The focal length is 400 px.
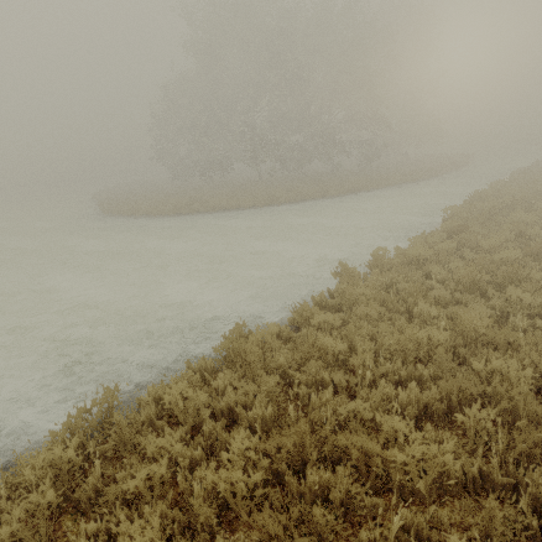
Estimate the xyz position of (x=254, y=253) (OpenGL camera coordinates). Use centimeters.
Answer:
(-67, 66, -1511)

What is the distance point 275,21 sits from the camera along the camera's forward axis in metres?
33.5

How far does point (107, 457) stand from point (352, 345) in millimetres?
3937

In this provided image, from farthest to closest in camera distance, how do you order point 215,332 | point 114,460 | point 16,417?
point 215,332
point 16,417
point 114,460

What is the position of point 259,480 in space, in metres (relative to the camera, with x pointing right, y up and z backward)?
(-0.12, -1.98, -3.64)

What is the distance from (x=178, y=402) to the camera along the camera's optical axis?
15.6 ft

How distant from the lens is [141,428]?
4892 mm

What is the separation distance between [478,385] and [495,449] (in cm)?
109

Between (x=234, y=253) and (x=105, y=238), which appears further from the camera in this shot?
(x=105, y=238)

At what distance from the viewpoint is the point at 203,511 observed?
11.1 feet

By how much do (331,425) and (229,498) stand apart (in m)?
1.33

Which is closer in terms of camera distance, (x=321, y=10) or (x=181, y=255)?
(x=181, y=255)

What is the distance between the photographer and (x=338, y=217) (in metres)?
20.6

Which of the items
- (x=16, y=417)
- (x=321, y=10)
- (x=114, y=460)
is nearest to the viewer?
(x=114, y=460)

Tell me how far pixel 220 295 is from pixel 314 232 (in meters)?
8.03

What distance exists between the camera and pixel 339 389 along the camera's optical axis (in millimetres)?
5421

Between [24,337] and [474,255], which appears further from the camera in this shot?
[474,255]

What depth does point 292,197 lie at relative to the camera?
26.5 m

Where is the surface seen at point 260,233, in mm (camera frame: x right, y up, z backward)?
(-523, 1708, -18301)

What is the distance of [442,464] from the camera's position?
3.81 meters

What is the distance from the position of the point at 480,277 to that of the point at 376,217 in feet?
39.1

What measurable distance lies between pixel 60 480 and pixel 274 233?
14.9 meters
